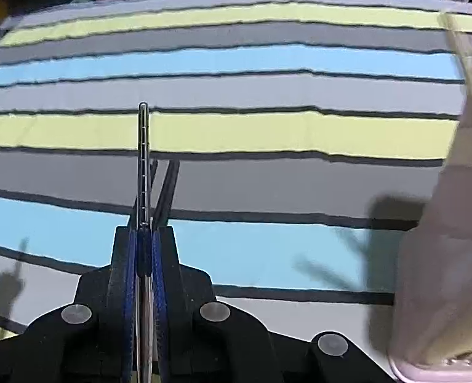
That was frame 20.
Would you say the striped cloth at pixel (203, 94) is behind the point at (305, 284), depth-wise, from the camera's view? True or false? true
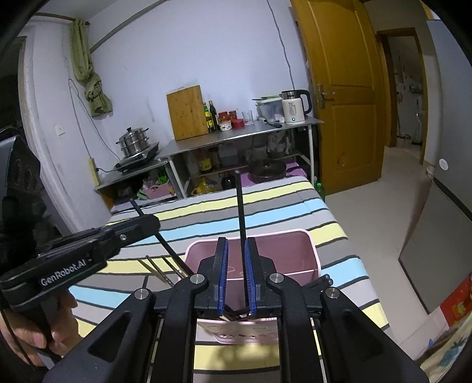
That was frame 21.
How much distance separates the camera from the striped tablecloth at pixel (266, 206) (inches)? 19.2 inches
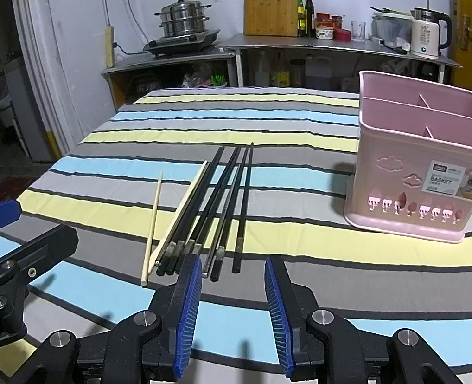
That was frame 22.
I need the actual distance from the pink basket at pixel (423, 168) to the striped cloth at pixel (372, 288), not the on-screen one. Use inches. 4.6 inches
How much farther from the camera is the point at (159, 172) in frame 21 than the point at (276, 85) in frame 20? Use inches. 37.6 inches
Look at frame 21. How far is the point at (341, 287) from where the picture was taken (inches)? 9.4 inches
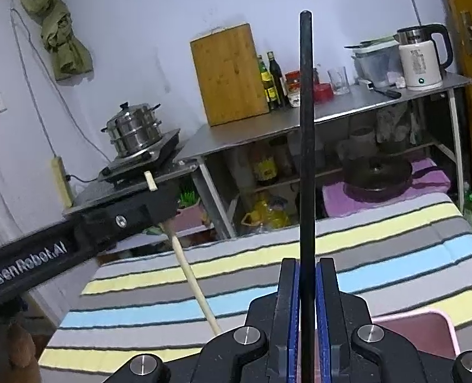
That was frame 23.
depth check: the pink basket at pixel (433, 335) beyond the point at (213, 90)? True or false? false
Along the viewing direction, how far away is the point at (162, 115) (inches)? 67.9 inches
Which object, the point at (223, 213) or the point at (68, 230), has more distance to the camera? the point at (223, 213)
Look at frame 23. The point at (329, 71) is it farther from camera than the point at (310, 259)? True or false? true
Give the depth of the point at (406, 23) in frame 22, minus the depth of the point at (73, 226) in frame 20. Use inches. 33.0 inches
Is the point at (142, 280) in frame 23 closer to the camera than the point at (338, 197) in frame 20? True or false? false
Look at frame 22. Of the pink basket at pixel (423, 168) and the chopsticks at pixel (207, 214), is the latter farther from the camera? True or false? true
